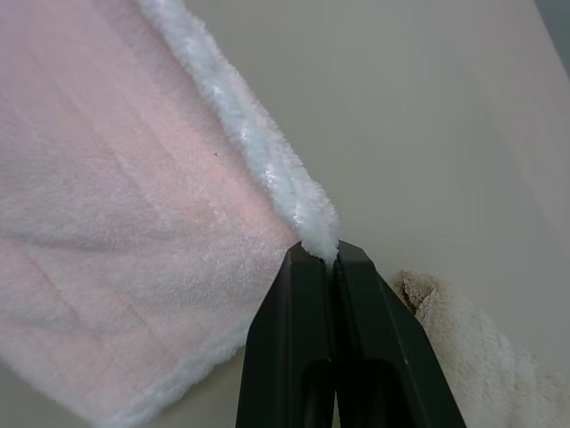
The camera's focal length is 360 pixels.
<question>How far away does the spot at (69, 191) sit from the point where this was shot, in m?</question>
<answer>0.096 m.</answer>
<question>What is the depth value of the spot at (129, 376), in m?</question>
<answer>0.101 m.</answer>
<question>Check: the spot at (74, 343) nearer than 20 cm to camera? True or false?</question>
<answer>True.</answer>
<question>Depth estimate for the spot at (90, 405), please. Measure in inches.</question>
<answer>3.9 in.</answer>
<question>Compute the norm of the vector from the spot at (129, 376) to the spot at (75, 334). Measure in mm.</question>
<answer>20 mm.</answer>
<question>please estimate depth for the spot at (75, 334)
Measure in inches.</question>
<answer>3.9 in.</answer>
